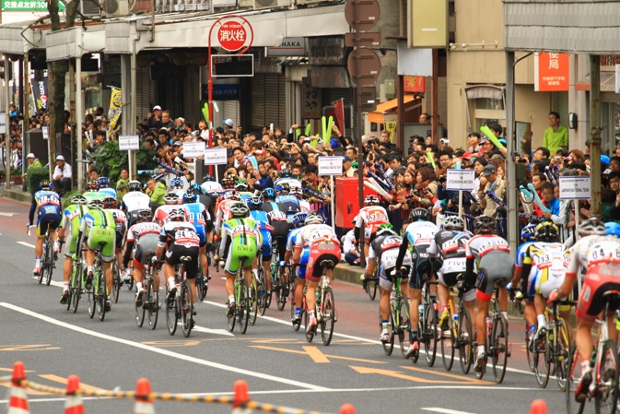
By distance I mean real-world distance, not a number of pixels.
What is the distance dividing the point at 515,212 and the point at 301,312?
3.05 metres

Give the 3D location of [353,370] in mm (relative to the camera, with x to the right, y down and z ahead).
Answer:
(451, 1699, 16673)

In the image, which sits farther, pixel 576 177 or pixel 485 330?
pixel 576 177

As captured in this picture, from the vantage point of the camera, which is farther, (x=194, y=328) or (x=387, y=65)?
(x=387, y=65)

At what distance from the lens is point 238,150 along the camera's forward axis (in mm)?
31181

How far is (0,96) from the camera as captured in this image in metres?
77.2

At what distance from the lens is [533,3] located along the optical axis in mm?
19645

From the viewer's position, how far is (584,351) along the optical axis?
1343 centimetres

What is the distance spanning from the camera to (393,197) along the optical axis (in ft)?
81.0

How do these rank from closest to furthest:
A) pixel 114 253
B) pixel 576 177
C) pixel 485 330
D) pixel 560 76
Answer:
pixel 485 330 < pixel 576 177 < pixel 114 253 < pixel 560 76

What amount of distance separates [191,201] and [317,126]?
69.4 feet

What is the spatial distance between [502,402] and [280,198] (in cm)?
1053

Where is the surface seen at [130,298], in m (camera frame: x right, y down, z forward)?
(-2.79, 1.42, 24.86)

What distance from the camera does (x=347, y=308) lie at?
22752 mm

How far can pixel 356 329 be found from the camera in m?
20.5

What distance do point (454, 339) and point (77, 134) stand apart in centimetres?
2355

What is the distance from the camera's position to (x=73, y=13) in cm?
4453

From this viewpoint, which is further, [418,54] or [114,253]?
[418,54]

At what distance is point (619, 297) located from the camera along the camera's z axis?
1323 centimetres

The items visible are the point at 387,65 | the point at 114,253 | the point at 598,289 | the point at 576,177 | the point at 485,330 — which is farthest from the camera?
the point at 387,65

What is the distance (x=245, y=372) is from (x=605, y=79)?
14.7 meters

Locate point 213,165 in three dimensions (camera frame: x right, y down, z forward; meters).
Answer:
(-1.97, -0.84, 32.52)

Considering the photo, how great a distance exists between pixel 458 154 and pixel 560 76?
5708 millimetres
